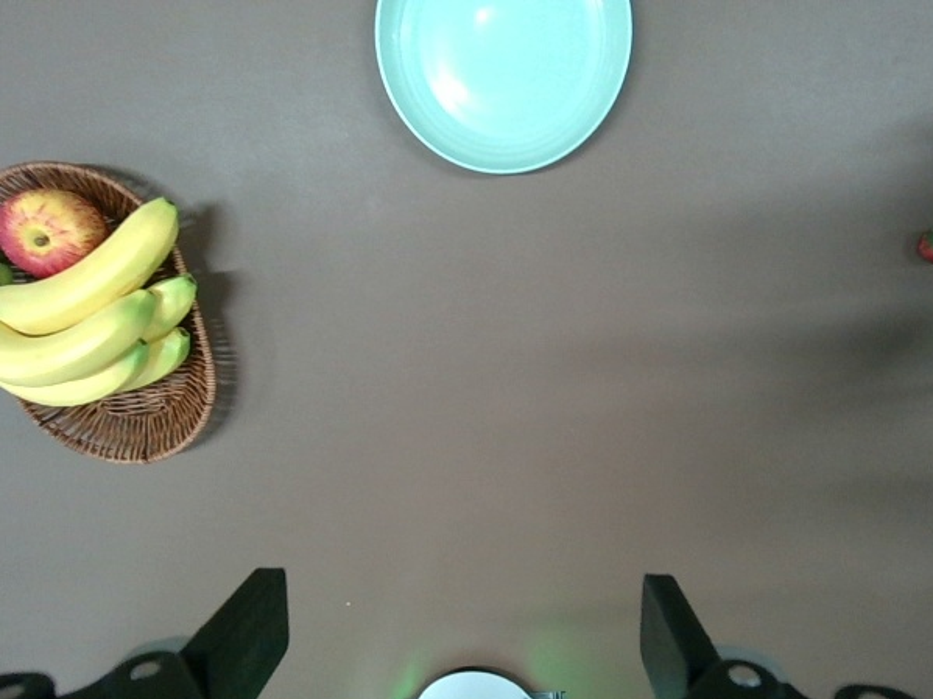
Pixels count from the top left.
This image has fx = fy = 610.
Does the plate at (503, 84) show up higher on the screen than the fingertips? yes
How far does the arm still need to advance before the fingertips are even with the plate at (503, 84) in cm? about 35.2 cm
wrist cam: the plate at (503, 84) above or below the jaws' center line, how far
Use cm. up by 27.4 cm
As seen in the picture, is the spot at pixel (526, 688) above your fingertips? no
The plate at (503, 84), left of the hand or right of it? right
